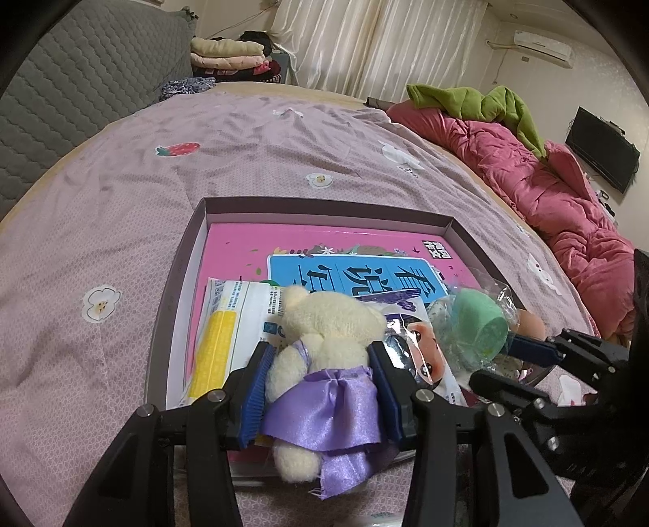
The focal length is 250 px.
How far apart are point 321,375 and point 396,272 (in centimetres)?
16.1

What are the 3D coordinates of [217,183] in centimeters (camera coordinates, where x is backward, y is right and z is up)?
(-27.5, -13.1, 12.6)

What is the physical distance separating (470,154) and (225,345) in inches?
38.55

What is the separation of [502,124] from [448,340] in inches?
44.62

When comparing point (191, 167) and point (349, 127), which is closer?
point (191, 167)

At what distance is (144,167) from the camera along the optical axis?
261mm

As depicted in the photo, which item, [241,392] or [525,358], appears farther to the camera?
[525,358]

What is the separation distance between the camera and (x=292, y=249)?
0.23 metres

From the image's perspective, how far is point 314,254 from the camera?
227 millimetres

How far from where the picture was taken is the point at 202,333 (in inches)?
5.38

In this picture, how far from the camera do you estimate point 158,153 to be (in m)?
0.30

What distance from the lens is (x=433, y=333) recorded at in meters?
0.15

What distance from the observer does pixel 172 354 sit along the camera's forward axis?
0.12m

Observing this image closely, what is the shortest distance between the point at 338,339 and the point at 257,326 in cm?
5.3

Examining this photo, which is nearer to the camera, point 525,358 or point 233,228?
point 525,358

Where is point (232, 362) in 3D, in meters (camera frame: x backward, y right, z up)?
(-0.121, -0.048, -0.042)

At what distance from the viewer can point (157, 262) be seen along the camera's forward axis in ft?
0.58

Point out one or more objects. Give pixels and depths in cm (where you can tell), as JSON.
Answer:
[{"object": "red quilt", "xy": [547, 194]}, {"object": "shallow box", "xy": [324, 208], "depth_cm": 25.3}, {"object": "purple satin dress", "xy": [331, 409], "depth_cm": 8.6}, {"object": "pink book", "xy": [324, 251], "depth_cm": 23.3}]
